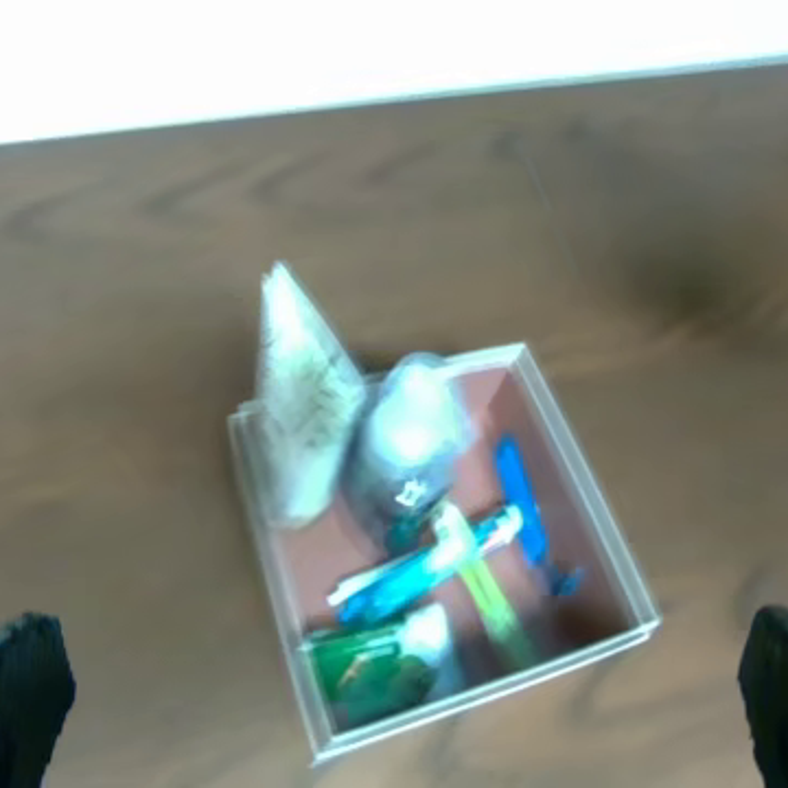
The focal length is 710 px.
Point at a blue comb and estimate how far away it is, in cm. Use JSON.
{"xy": [511, 471], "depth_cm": 50.3}
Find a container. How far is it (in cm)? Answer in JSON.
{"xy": [605, 616], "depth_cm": 43.3}
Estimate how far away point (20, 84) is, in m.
0.577
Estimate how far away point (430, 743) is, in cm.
42.9
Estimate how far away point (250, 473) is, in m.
0.423
